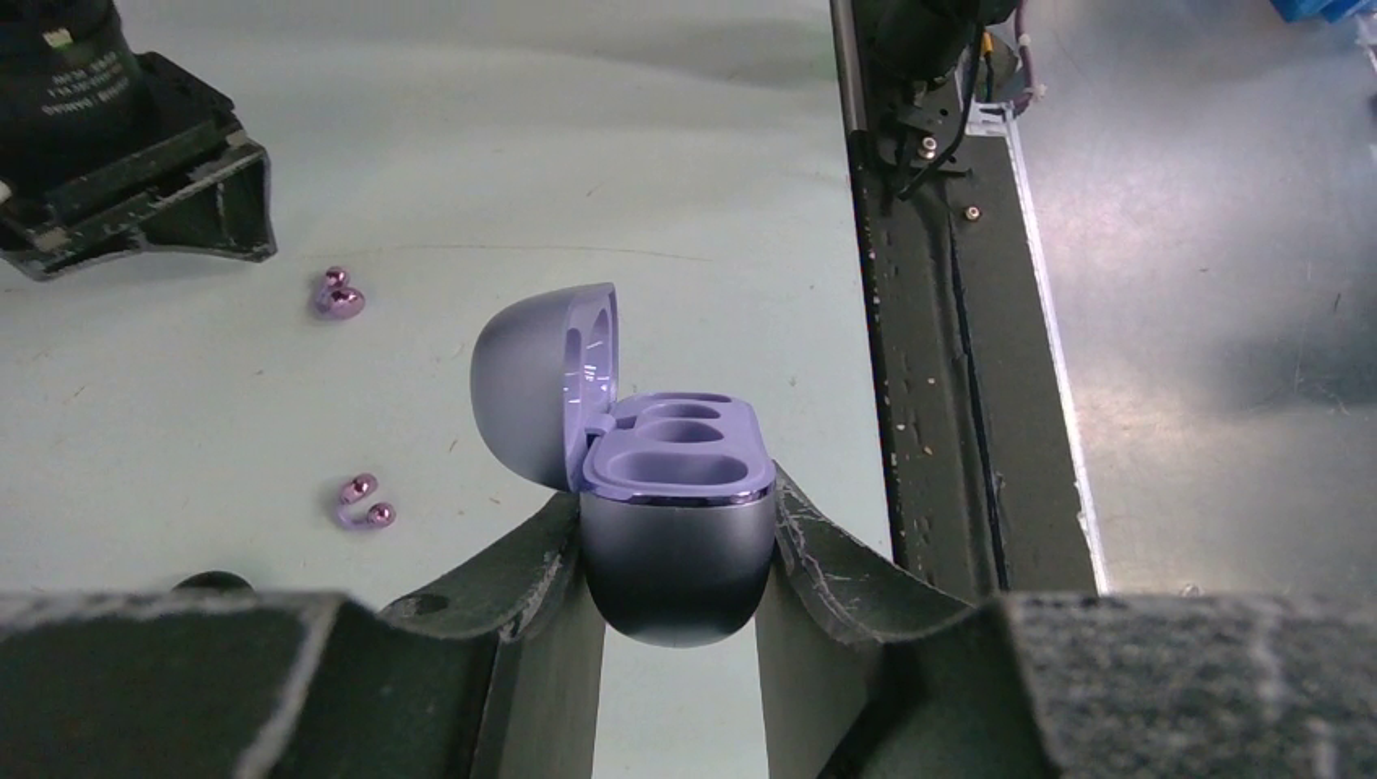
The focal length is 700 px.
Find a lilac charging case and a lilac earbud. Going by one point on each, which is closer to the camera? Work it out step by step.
Lilac charging case: pixel (661, 461), depth: about 9.8 cm
Lilac earbud: pixel (361, 486), depth: about 34.9 cm
Compare the depths: 9.8 < 34.9
Answer: lilac charging case
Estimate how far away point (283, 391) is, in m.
0.363
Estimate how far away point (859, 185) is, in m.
0.473
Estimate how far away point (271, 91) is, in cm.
41.7
